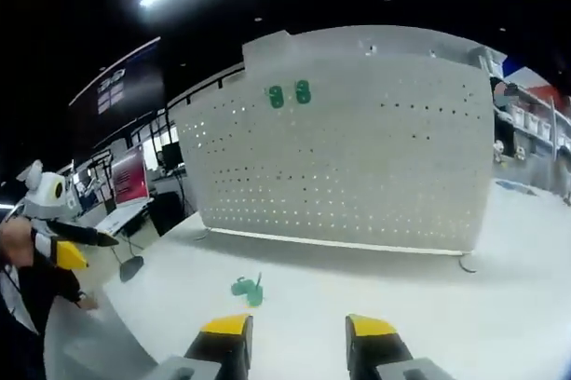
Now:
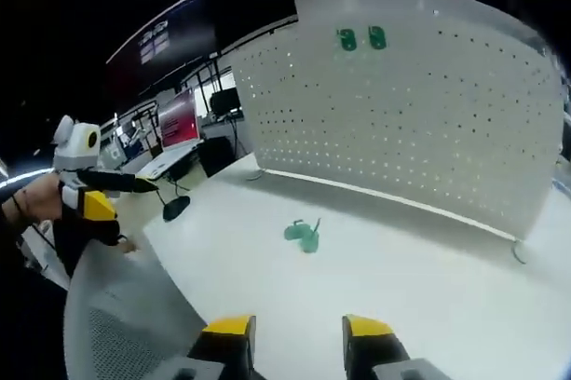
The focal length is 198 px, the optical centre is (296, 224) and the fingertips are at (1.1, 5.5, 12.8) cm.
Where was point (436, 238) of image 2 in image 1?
[379, 273]
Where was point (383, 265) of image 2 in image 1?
[326, 308]
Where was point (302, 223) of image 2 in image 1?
[245, 280]
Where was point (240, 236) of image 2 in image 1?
[192, 294]
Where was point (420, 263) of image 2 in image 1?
[364, 299]
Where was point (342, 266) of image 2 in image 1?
[287, 315]
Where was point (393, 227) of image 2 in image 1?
[334, 271]
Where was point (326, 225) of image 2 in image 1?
[268, 278]
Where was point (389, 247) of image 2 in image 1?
[331, 290]
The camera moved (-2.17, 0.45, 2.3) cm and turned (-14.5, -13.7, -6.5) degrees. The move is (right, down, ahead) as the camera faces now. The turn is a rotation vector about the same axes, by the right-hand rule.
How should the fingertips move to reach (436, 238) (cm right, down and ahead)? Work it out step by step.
In image 1: (379, 273)
Lens distortion: too large to triangulate
Depth by eye ≈ 27.3 cm
Right of the camera ≈ 23.6 cm
Down from the camera ≈ 2.5 cm
From the fingertips = (right, down, depth) - fingertips = (23.6, 2.5, 27.3) - (1.1, 5.5, 12.8) = (22.5, -3.0, 14.5) cm
Is that point where the fingertips would close? no
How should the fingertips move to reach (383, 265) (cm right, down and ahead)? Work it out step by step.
In image 1: (326, 308)
Lens distortion: too large to triangulate
Depth by eye ≈ 26.0 cm
Right of the camera ≈ 12.4 cm
Down from the camera ≈ 6.0 cm
From the fingertips = (right, down, depth) - fingertips = (12.4, 6.0, 26.0) - (1.1, 5.5, 12.8) = (11.3, 0.5, 13.2) cm
Is that point where the fingertips would close? no
